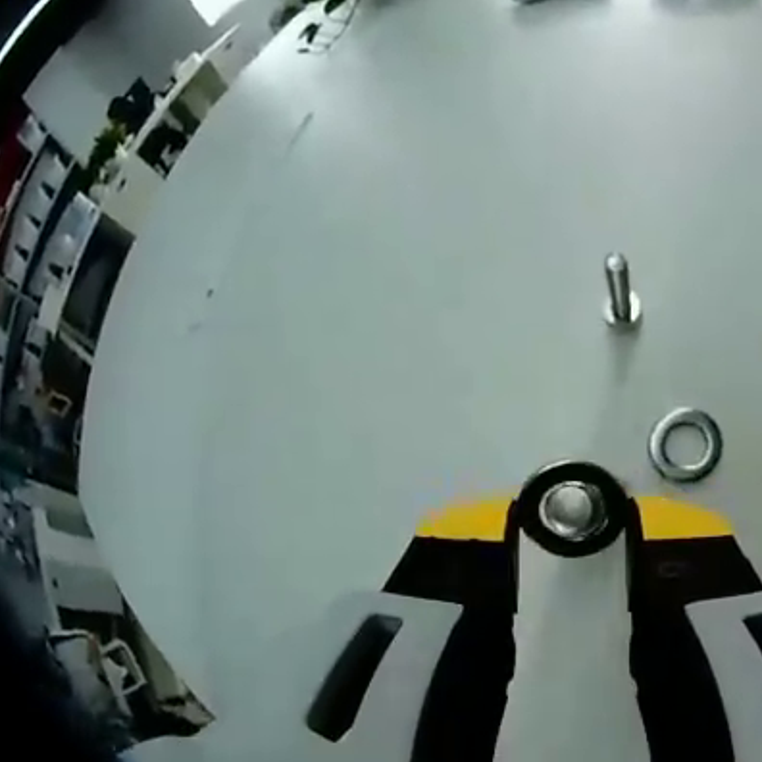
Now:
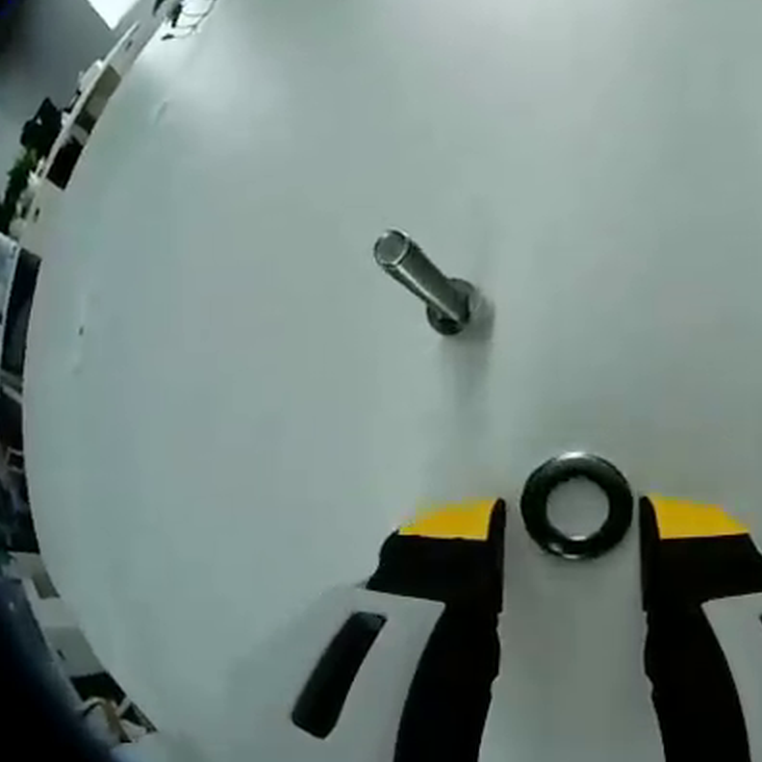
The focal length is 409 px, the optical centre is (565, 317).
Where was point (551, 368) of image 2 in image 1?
[678, 355]
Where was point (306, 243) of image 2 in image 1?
[496, 254]
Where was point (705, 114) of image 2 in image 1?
out of view
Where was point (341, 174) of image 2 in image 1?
[523, 208]
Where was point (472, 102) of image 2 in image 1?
[624, 171]
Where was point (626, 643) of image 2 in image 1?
hidden
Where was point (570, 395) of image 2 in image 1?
[689, 373]
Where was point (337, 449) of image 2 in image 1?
[514, 400]
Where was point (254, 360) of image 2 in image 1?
[442, 333]
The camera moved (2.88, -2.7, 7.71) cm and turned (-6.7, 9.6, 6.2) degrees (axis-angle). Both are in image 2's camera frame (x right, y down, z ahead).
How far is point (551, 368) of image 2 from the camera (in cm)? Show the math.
Same point in image 1: (678, 355)
Lens distortion: small
Corrected for the turn = (678, 355) rotated by (6.7, -9.6, -6.2) degrees = (607, 298)
Shift in y = 298 - 368 = -70 px
Pixels from centre = 298 - 317 = -19 px
Depth = (focal length * move down - pixels from centre * move ahead) / shift = (409 * (-2.7) - (-19) * 7.71) / (-70) = (-1104.3 - (-146.49)) / (-70) = -957.81 / (-70) = 13.7 cm
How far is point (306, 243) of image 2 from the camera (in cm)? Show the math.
Same point in image 1: (496, 254)
Lens distortion: too large to triangulate
Depth by eye ≈ 15.8 cm
